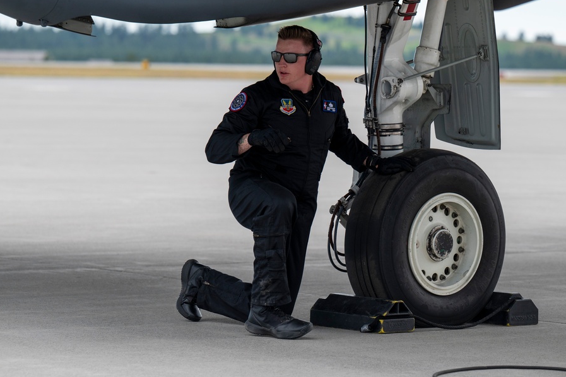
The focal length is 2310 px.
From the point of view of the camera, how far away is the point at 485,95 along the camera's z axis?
44.5 ft

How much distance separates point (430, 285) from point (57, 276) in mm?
3863

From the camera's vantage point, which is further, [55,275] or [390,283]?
[55,275]

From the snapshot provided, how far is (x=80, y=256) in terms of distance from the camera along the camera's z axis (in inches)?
679

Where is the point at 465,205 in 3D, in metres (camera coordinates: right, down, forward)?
(0.99, 0.09, 12.48)

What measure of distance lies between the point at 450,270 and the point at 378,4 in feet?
5.33

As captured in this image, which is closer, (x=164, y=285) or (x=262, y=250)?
(x=262, y=250)

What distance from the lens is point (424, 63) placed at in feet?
43.1

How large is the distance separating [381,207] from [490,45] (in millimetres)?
2034

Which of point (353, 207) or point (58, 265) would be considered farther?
point (58, 265)

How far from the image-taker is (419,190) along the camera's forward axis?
12054 mm

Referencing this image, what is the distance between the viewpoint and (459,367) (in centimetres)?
1015

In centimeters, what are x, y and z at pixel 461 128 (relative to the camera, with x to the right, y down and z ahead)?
(107, -36, 1387)

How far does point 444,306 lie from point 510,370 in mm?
2211

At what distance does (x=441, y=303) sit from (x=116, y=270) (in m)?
4.28

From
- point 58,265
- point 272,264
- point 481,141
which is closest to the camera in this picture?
point 272,264

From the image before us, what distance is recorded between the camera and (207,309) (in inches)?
490

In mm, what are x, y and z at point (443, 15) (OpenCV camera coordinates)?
(926, -995, 13271)

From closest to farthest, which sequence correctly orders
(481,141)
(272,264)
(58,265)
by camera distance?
(272,264) < (481,141) < (58,265)

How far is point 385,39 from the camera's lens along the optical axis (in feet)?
42.7

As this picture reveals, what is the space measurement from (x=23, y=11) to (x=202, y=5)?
99 centimetres

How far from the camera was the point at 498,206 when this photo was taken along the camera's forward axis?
41.9ft

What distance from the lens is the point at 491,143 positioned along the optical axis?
1372 cm
